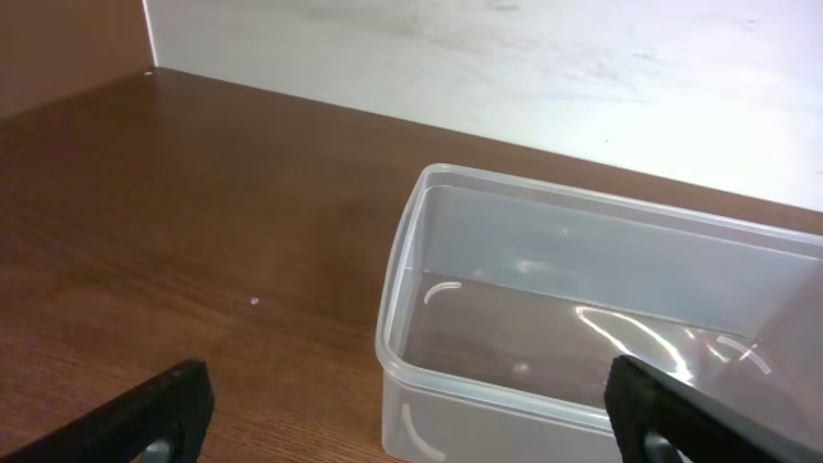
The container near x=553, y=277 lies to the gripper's right.
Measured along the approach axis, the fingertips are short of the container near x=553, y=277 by 9.3 in.
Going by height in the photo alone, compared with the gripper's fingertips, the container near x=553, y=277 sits higher.
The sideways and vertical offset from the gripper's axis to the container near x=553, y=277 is 4.8 in to the right and 4.8 in down.
